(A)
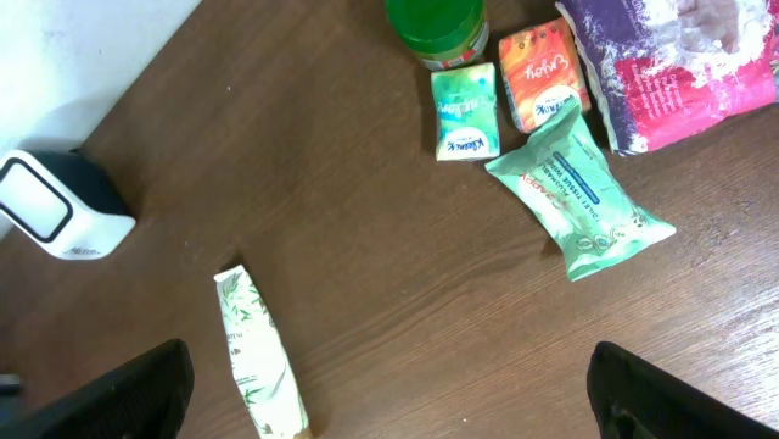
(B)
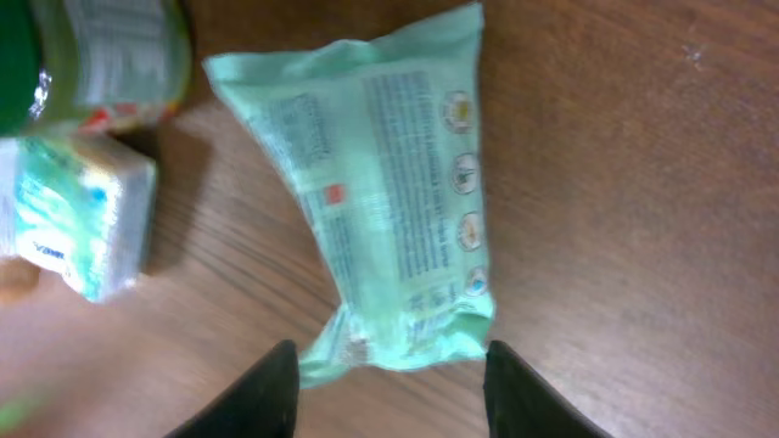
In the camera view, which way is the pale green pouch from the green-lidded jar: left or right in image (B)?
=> right
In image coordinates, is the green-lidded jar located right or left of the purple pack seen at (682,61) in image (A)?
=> left
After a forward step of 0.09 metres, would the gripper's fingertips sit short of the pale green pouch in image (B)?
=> Nope.
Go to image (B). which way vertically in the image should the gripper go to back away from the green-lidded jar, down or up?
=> down
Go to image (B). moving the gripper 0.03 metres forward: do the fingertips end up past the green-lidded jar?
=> Nope.
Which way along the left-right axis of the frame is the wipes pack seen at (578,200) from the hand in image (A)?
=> right
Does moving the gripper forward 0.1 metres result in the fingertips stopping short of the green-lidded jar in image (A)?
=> Yep.
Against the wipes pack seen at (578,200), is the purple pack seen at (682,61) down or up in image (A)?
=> up
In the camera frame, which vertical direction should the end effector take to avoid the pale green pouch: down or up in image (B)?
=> down
